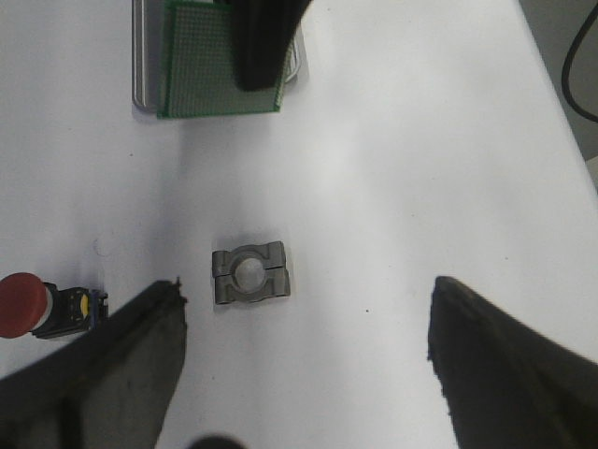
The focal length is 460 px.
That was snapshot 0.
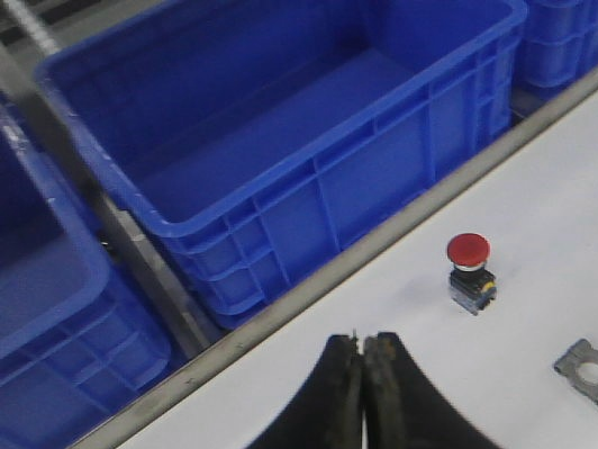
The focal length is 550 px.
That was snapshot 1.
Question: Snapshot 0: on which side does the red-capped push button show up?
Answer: left

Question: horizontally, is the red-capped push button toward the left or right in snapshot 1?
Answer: right

